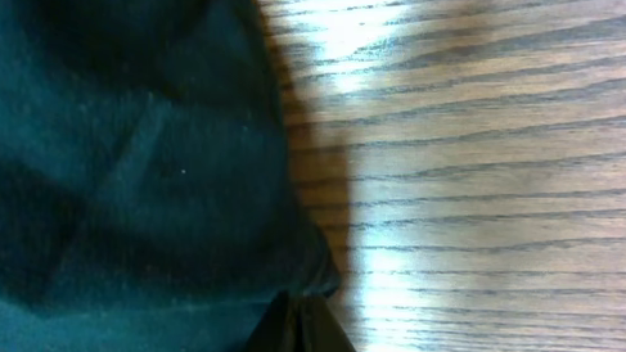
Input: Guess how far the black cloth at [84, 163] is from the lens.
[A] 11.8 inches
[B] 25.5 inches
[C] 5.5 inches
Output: C
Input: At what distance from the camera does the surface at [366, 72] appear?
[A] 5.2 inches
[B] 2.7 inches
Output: A
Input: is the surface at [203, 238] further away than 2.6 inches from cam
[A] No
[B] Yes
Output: B
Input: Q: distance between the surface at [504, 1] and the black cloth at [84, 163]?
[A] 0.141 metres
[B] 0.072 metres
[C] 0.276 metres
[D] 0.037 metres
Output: A
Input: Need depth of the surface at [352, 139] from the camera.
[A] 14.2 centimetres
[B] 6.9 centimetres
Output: A
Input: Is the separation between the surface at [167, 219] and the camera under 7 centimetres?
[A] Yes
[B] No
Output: B
